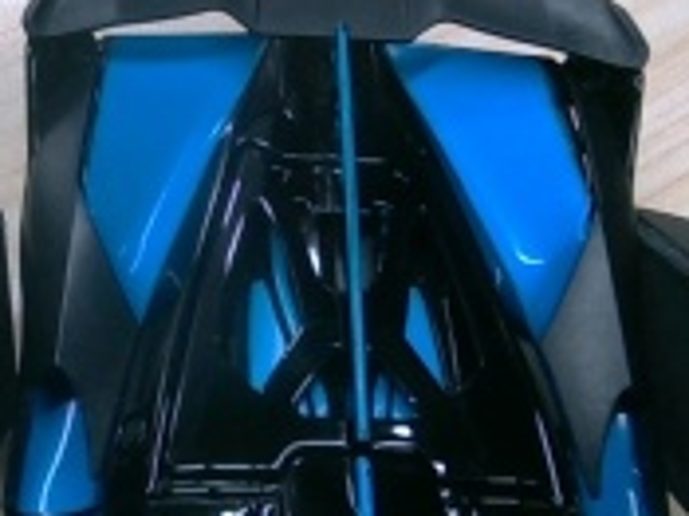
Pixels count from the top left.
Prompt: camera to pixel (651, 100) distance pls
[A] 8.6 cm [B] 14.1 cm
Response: [B]

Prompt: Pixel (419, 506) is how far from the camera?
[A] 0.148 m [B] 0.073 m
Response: [B]

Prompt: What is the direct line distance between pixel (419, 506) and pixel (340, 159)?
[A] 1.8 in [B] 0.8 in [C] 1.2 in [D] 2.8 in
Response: [C]

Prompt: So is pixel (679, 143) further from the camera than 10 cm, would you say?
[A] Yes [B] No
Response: [A]

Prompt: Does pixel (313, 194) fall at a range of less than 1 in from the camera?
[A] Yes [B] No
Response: [B]

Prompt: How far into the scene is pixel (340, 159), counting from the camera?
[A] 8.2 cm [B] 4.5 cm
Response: [A]

